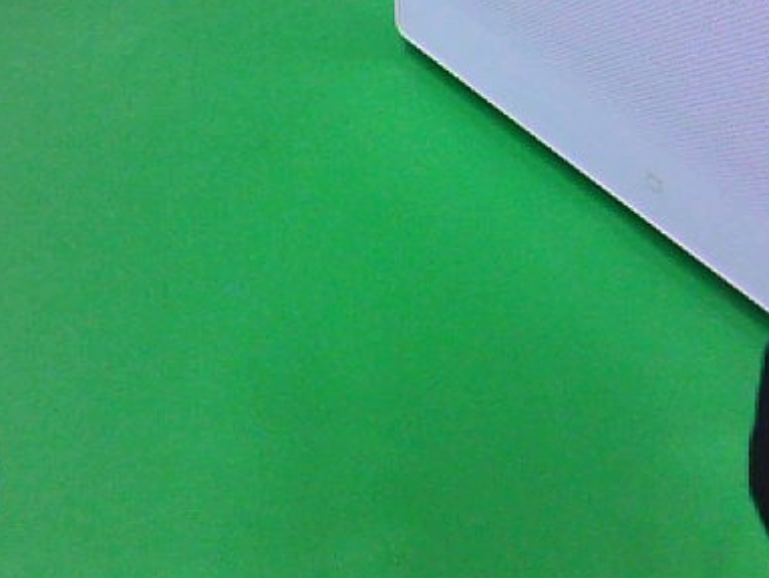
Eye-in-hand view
What's the remaining forward stroke to the green cloth at column 359, row 391? Reply in plain English.
The approach depth from the fingertips to the green cloth at column 359, row 391 is about 25.4 centimeters.
How far must the arm move sideways so the gripper is aligned with the green cloth at column 359, row 391? Reply in plain English.
The left-right offset of the green cloth at column 359, row 391 with respect to the end effector is 0.3 centimeters to the left.
